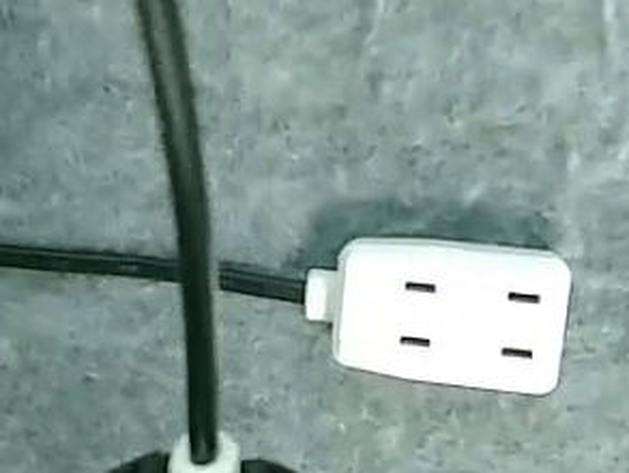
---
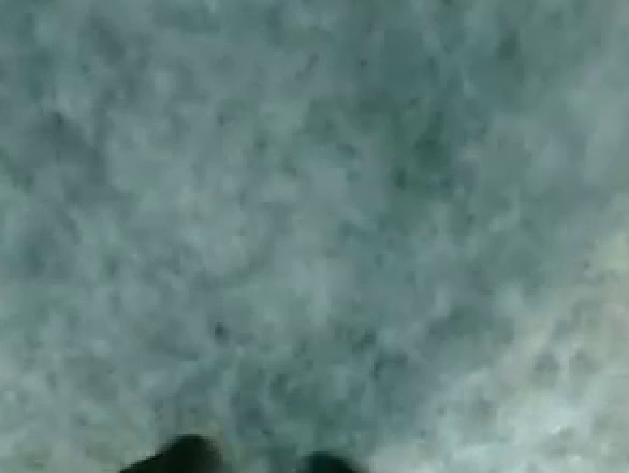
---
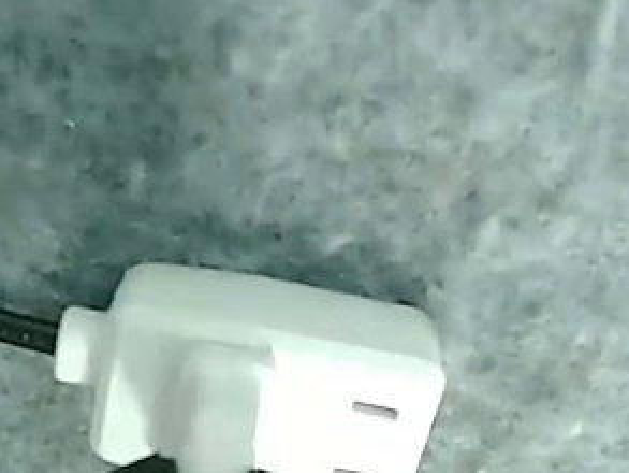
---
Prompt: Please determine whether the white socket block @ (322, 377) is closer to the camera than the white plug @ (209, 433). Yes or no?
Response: No

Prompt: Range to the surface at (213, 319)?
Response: 157 mm

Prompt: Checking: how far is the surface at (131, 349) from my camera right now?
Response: 156 mm

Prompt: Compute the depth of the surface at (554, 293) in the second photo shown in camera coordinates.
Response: 116 mm

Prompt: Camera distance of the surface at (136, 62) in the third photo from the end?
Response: 221 mm

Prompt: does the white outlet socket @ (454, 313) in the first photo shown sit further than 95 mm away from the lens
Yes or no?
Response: Yes

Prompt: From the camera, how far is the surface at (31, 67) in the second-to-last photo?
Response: 105 mm

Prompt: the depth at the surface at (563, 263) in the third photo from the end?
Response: 204 mm

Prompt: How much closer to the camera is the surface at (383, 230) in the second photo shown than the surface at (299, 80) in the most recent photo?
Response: 38 mm

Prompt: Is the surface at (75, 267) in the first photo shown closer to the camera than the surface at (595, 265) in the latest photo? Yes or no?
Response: No

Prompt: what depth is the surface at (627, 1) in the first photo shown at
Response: 212 mm

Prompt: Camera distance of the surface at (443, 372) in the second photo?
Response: 118 mm

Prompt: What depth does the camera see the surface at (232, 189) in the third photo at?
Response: 160 mm

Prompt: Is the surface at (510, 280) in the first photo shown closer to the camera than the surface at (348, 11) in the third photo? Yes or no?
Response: No

